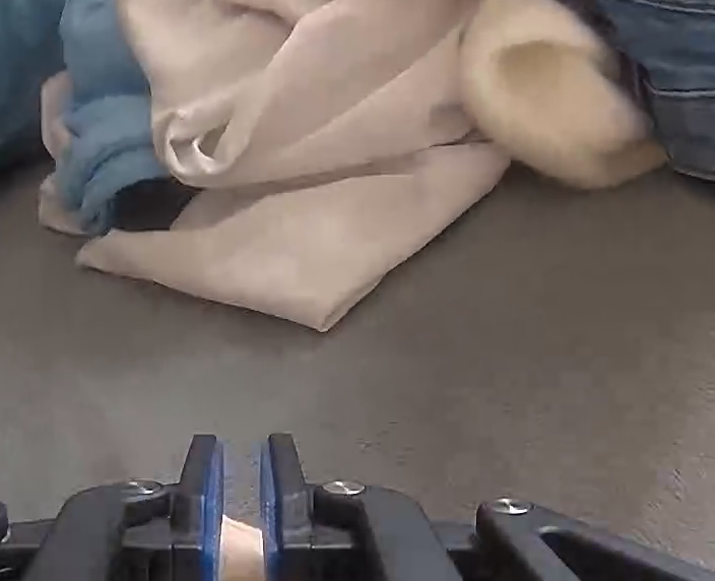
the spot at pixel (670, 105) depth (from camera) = 28.3 centimetres
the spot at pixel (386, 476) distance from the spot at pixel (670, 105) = 18.5 centimetres
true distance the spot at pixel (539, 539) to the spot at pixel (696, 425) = 13.9 centimetres
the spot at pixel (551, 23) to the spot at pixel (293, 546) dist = 25.7 centimetres
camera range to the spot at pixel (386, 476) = 22.7 centimetres
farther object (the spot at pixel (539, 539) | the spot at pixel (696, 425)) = The spot at pixel (696, 425)
